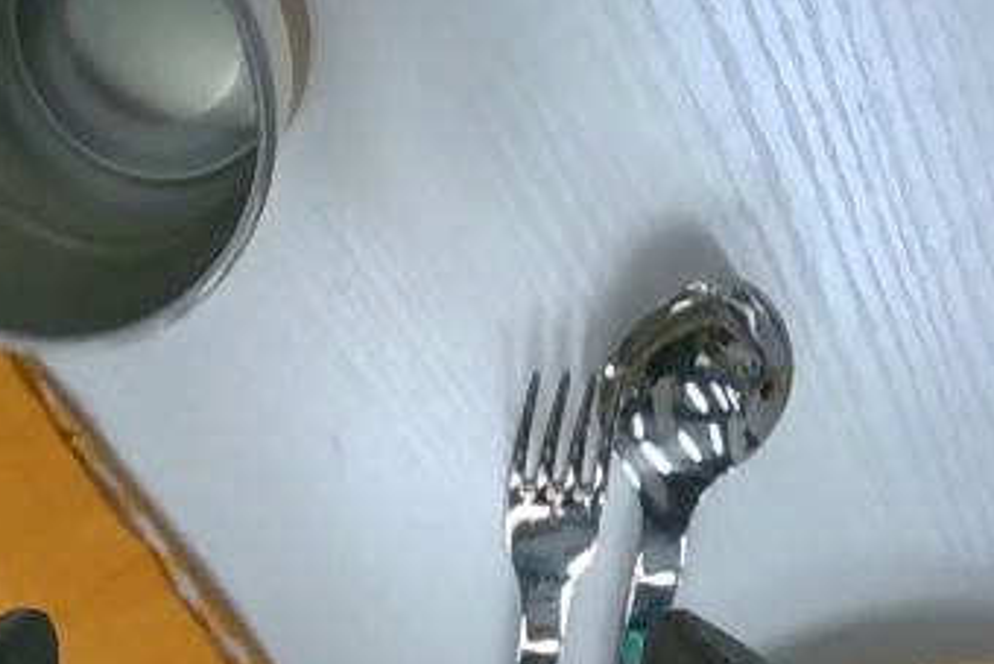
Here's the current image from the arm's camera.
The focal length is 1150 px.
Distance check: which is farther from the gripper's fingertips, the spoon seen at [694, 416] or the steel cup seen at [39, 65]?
steel cup
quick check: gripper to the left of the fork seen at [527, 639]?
yes
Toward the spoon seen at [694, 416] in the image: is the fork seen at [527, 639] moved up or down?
up
